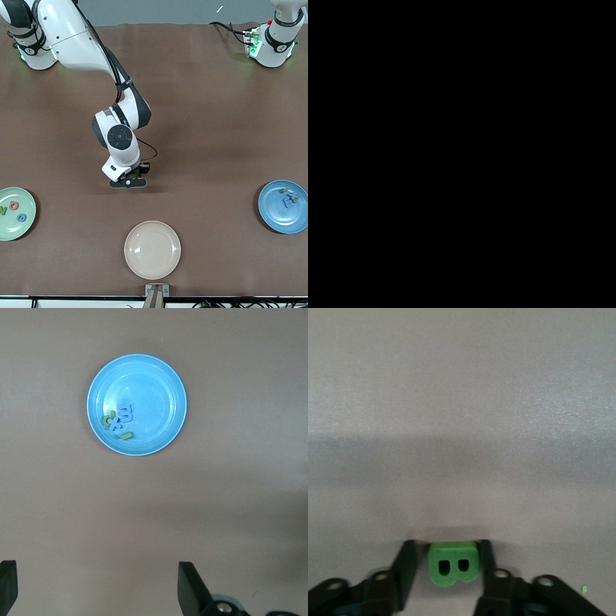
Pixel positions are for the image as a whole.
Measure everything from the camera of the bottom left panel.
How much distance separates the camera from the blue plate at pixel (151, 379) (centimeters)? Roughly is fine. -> 56 cm
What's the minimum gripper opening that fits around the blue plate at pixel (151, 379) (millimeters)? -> 201 mm
